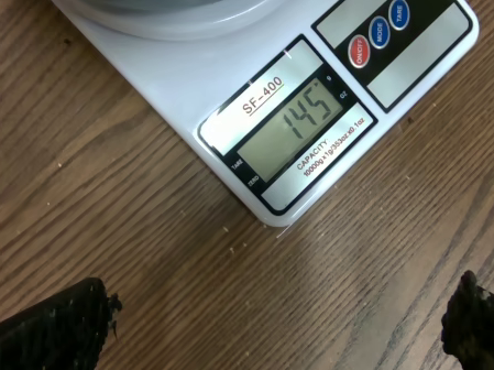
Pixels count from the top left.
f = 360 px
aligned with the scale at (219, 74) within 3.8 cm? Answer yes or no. No.
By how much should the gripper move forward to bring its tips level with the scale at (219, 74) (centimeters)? 9.5
